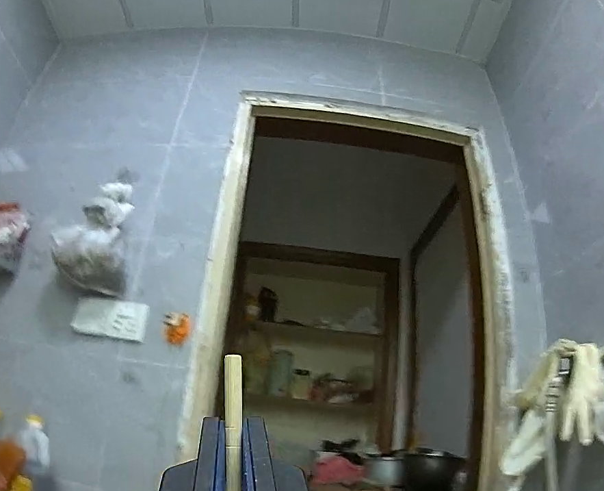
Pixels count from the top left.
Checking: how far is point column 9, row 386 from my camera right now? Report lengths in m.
Depth: 0.8 m.
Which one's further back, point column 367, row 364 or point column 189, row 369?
It's point column 367, row 364.
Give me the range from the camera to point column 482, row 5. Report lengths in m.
1.2 m or so.
